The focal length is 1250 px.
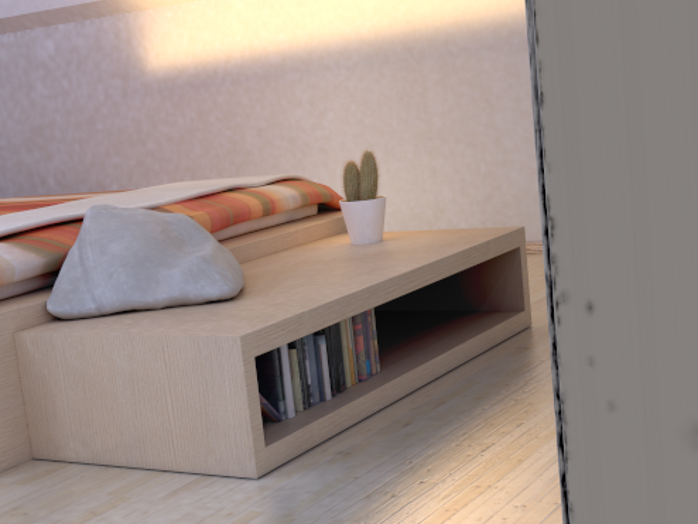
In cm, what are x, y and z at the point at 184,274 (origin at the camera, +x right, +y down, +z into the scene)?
(-39, 3, 297)

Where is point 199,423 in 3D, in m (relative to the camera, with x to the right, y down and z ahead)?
(-0.31, 0.34, 2.62)

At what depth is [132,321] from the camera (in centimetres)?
284

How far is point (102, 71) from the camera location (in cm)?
630

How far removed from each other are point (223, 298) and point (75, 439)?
0.48 m

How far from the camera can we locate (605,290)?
50 cm

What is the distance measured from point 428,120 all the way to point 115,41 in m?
1.76

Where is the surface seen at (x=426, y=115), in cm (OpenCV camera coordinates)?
(33, -63, 545)

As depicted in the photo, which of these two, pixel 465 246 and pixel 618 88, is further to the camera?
pixel 465 246

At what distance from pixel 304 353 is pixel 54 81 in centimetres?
402

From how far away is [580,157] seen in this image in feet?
1.64

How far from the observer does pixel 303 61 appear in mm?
5707

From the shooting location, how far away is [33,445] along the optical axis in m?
2.89

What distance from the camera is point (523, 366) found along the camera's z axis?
3326 millimetres

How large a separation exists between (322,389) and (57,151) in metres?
4.00

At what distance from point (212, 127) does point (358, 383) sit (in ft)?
10.4

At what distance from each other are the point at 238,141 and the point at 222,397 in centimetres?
350

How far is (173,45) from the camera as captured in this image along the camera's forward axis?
605cm

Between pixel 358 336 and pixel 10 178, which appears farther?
pixel 10 178

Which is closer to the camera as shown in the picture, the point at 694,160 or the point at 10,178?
the point at 694,160

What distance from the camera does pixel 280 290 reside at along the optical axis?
3067mm

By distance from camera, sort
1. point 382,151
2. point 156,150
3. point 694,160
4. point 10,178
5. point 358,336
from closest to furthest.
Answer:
point 694,160
point 358,336
point 382,151
point 156,150
point 10,178

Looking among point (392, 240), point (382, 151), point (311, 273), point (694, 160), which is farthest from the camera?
point (382, 151)
